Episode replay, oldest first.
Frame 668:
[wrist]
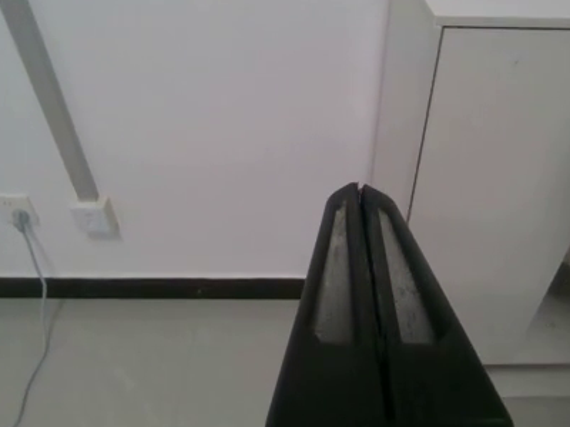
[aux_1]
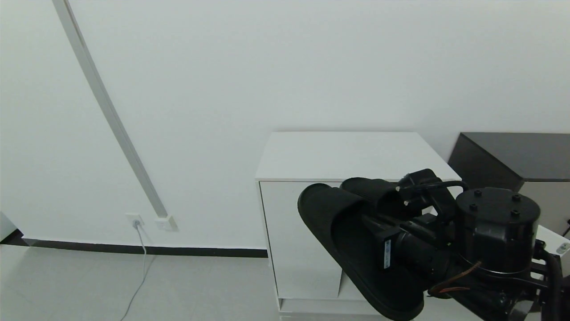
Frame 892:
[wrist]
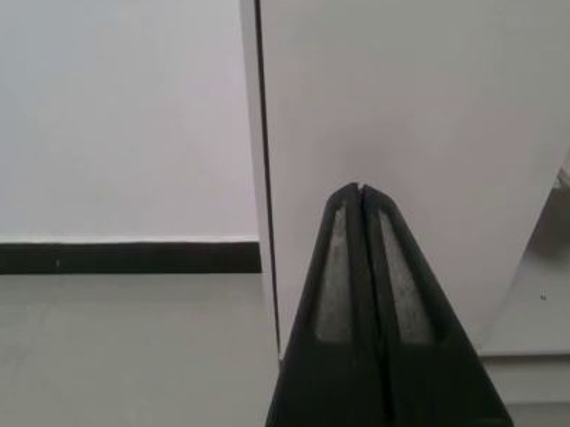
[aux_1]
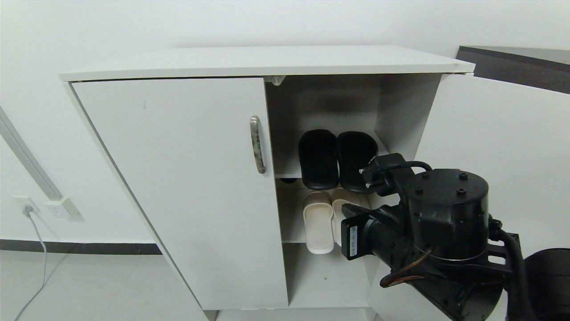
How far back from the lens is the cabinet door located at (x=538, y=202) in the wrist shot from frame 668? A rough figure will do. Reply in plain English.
From where the picture was taken, the cabinet door located at (x=538, y=202) in the wrist shot from frame 668 is about 583 millimeters away.

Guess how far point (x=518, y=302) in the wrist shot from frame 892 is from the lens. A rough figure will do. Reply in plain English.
Point (x=518, y=302) in the wrist shot from frame 892 has a depth from the camera of 598 millimeters.

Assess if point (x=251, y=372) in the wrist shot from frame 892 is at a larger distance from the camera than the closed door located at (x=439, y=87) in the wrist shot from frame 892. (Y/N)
Y

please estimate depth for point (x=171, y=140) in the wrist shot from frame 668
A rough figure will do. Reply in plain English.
The depth at point (x=171, y=140) in the wrist shot from frame 668 is 875 millimeters.

